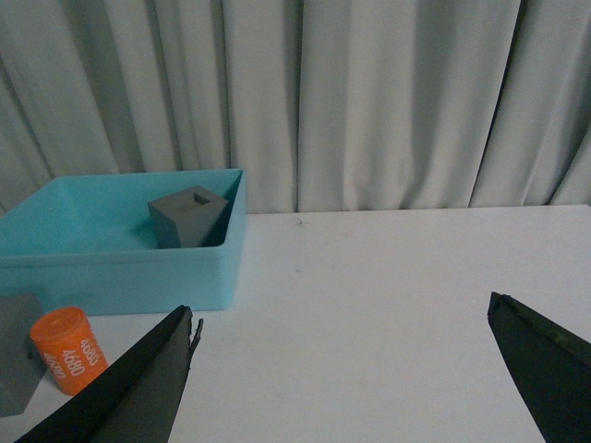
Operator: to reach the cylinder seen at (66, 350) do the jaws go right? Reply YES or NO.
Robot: NO.
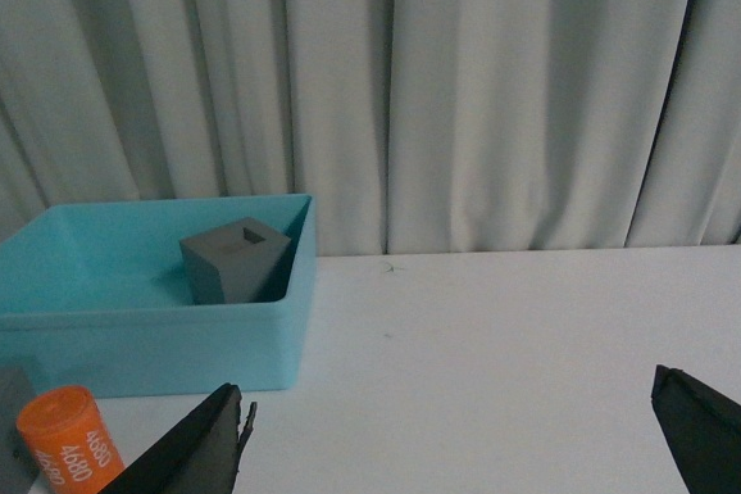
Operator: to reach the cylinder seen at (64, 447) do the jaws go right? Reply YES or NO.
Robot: NO.
